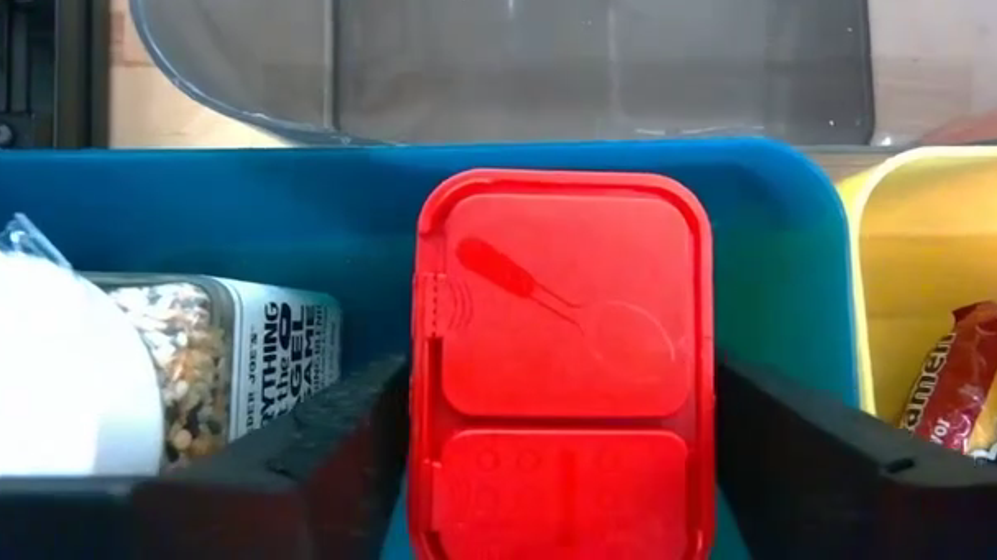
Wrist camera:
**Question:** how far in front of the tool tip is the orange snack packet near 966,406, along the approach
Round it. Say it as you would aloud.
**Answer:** Two centimetres.

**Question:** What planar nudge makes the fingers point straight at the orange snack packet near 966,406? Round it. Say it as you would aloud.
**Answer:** Eleven centimetres to the right and two centimetres down.

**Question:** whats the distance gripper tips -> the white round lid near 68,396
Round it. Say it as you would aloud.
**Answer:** Eight centimetres.

